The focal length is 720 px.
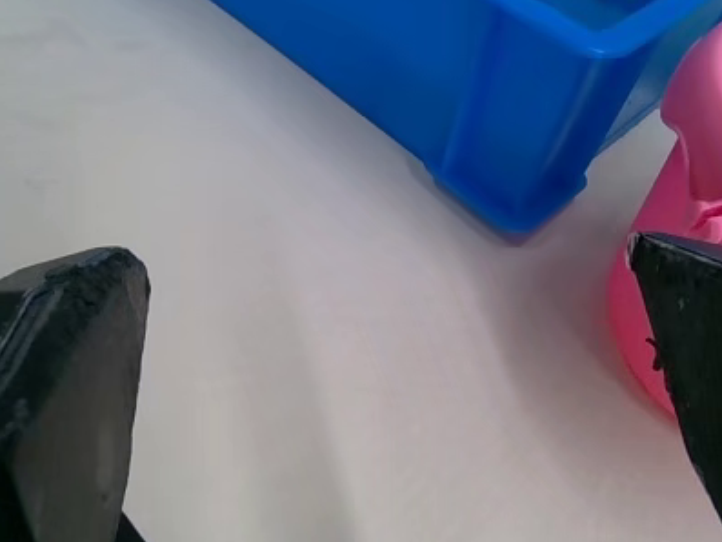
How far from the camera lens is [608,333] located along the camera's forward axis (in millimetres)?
240

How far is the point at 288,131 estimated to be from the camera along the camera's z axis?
0.28m

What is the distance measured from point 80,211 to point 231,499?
0.12 m

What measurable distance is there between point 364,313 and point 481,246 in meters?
0.05

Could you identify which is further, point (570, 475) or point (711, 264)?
point (570, 475)

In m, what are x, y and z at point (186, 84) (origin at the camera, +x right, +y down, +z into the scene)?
(-0.073, -0.078, 0.294)

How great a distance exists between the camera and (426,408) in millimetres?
216

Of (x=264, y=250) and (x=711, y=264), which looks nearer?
(x=711, y=264)

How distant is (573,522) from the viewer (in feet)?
0.65

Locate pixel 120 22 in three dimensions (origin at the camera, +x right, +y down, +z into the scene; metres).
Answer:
(-0.108, -0.112, 0.316)

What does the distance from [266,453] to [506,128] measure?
0.13 m

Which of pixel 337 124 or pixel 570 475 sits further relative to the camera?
pixel 337 124

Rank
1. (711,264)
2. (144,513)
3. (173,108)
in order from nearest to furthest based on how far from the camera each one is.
(711,264) < (144,513) < (173,108)

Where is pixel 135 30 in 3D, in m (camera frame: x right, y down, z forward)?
(-0.100, -0.108, 0.313)

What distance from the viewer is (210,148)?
0.898 feet

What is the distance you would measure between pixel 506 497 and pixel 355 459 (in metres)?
0.04

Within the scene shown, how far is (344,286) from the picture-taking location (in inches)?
9.44

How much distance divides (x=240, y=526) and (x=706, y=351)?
14.7 centimetres

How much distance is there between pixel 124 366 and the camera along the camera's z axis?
0.09m

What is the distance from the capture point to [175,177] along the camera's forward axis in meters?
0.26

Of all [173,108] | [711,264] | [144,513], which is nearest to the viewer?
[711,264]

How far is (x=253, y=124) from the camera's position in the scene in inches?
11.14

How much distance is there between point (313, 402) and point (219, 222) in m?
0.08
